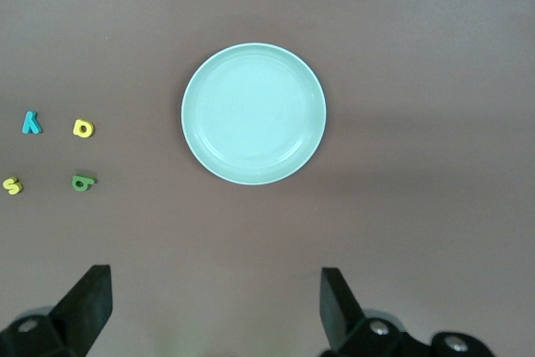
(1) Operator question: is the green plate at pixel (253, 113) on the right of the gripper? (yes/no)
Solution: yes
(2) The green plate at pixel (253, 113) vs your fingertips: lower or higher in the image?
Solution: higher
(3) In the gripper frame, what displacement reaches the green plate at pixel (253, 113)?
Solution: right by 0.030 meters, up by 0.064 meters, forward by 0.356 meters
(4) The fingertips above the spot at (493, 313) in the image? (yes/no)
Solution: yes
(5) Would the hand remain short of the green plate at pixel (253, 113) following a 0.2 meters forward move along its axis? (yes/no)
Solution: yes
